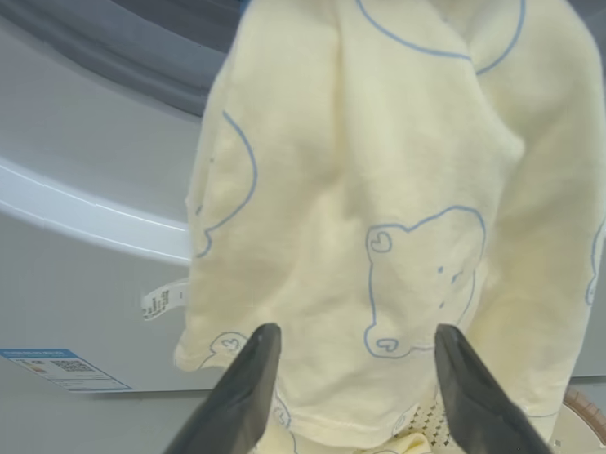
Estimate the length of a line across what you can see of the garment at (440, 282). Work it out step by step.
Physical span ≈ 18.2 cm
Endpoints: (192, 263), (592, 295)
Span in the image = √((592 − 192)² + (295 − 263)²) = 401 px
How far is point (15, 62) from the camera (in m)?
0.124
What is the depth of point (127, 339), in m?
0.269
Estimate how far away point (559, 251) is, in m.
0.180
